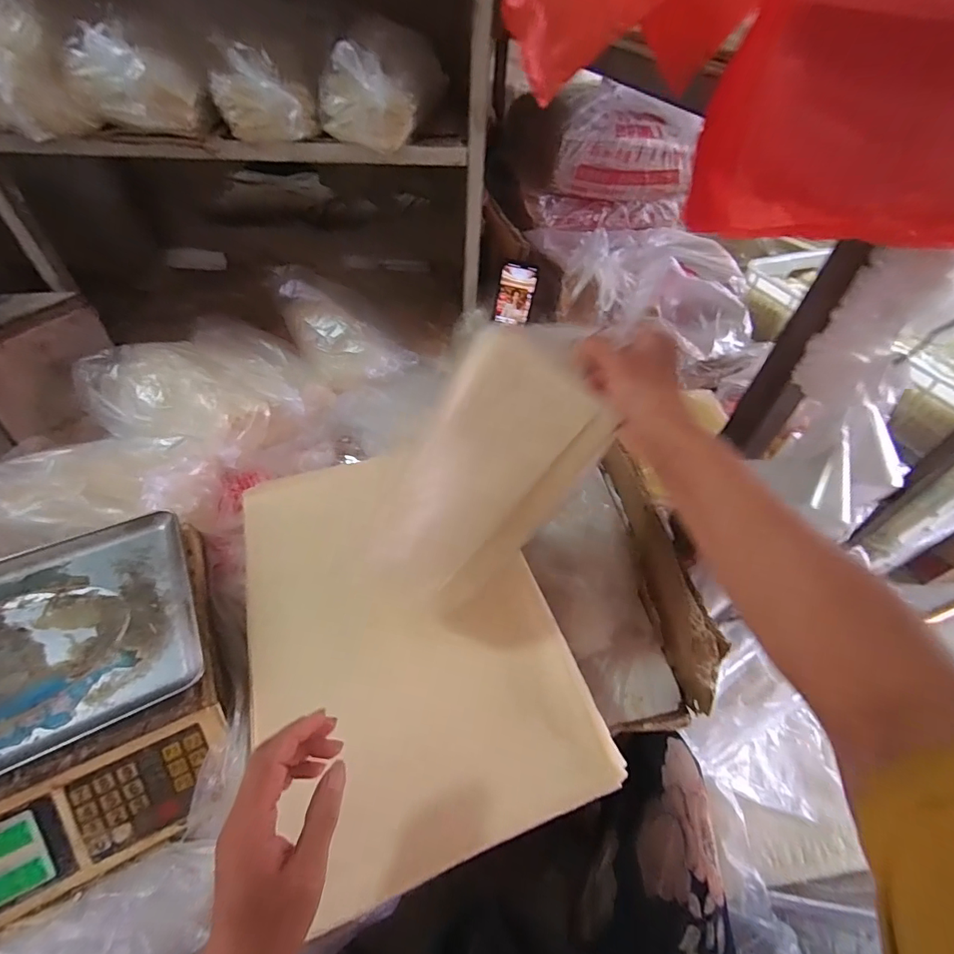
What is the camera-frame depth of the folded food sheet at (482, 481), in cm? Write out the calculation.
Edges: (579, 330), (429, 602)
Physical size across the view ~ 27.0 cm
Size in pixels = sqrt((579 - 429)**2 + (602 - 330)**2) = 311 px
Focal length ~ 450 px
Depth = focal length * physical size / size in pixels = 450 * 27.0 / 311 = 39.1 cm
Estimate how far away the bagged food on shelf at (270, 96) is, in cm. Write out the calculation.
Edges: (209, 91), (315, 92)
Physical size across the view ~ 14.7 cm
Size in pixels = sqrt((315 - 209)**2 + (92 - 91)**2) = 106 px
Depth = focal length * physical size / size in pixels = 450 * 14.7 / 106 = 62.4 cm
